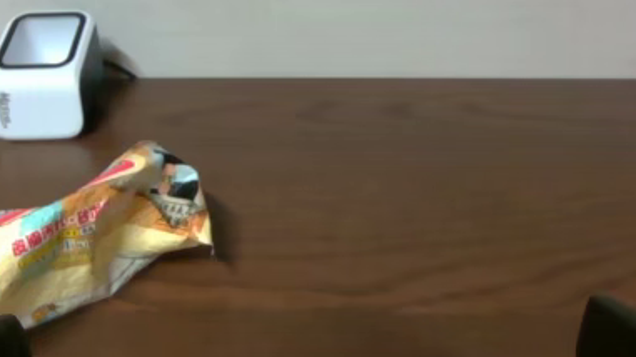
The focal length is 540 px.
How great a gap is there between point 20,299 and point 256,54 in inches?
14.96

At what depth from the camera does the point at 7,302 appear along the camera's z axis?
264 millimetres

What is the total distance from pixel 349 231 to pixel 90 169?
8.73 inches

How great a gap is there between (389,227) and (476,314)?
8.8 cm

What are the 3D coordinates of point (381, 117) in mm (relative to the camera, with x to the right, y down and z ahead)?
(61, -59, 525)

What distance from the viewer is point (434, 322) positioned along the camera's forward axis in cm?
31.3

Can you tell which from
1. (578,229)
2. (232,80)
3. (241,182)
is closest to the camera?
(578,229)

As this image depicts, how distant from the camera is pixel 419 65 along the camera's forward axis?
602 mm

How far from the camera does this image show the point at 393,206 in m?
0.406

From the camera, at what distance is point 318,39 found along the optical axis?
1.904 ft

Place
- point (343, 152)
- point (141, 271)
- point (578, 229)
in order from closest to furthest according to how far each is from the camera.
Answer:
point (141, 271), point (578, 229), point (343, 152)

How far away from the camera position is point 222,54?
0.586 meters

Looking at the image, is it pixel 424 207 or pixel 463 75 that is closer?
pixel 424 207

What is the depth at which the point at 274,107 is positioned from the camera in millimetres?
539

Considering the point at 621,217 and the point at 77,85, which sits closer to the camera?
the point at 621,217

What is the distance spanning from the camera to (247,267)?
1.146ft

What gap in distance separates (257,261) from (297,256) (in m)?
0.027

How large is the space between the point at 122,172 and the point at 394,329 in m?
0.186

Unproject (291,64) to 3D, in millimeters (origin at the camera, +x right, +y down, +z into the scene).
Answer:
(-30, -127, 596)

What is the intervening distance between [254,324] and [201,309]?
34 millimetres

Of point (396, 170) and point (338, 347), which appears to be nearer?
point (338, 347)

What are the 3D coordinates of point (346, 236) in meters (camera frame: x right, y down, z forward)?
(0.019, 0.039, 0.376)

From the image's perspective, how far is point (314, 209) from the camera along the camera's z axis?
0.401 m
